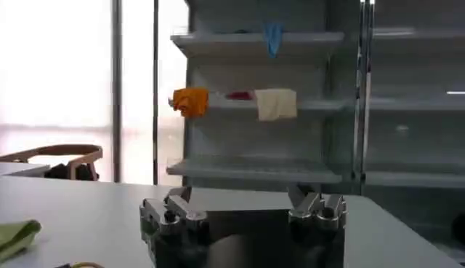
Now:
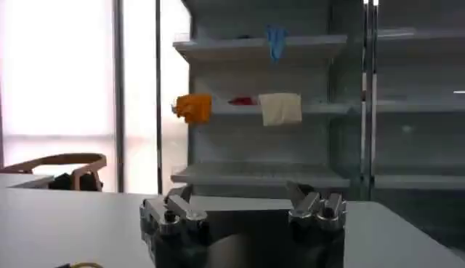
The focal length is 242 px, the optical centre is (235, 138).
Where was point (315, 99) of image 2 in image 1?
[311, 95]
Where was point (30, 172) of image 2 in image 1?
[25, 161]
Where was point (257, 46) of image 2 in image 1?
[254, 42]
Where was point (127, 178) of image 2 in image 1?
[123, 169]
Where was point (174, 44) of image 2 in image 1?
[172, 37]
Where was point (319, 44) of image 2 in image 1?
[316, 41]
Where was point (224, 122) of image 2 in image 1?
[220, 116]
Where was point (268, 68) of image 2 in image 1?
[265, 63]
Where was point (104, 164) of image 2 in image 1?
[101, 156]
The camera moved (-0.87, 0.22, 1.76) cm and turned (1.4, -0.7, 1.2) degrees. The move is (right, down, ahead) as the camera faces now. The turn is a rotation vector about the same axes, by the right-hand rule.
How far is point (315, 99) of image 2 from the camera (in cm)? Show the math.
Match in image 1: (311, 95)
Lens distortion: small
With the camera's turn undone = (311, 95) rotated by (-1.4, 0.7, -1.2) degrees = (313, 99)
Shift in x = 313 - 315 = -2 px, too small to triangulate
Depth ≈ 152.9 cm
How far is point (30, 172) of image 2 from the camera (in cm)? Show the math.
Match in image 1: (25, 161)
Lens distortion: small
With the camera's turn undone = (25, 161) rotated by (-1.4, 0.7, -1.2) degrees = (30, 171)
Shift in y = 171 - 172 = -1 px, too small to triangulate
Depth ≈ 170.0 cm
